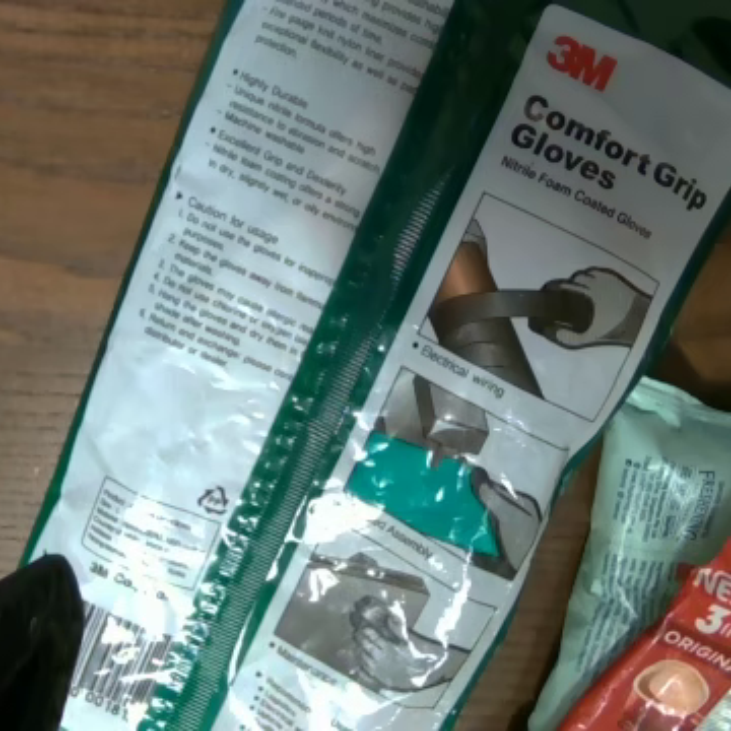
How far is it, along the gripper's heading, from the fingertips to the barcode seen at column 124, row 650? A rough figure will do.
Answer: Approximately 0.06 meters
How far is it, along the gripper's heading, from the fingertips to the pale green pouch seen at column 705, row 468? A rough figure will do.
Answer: Approximately 0.07 meters
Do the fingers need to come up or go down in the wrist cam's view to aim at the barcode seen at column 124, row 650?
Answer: Down
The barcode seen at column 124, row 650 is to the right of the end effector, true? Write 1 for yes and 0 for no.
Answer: 0
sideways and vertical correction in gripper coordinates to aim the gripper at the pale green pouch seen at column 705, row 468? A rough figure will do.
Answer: 0.08 meters to the right / 0.02 meters down
